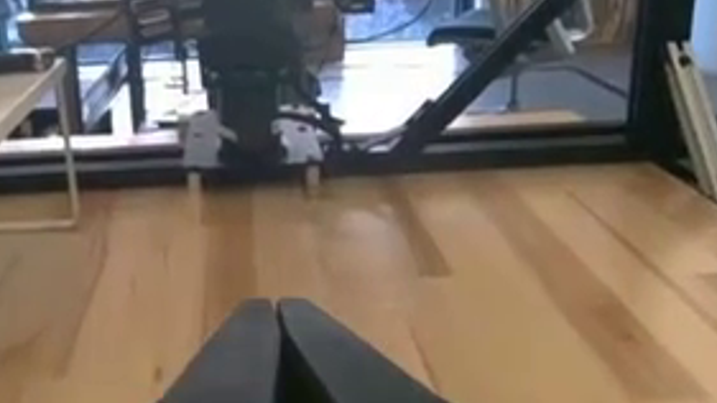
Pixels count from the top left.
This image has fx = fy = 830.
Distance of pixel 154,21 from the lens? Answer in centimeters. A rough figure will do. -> 57
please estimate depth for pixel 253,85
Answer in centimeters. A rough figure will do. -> 73
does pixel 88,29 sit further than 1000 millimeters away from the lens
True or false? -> true
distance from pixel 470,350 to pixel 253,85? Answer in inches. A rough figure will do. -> 14
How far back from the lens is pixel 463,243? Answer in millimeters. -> 622
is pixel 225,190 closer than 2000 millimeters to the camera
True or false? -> true
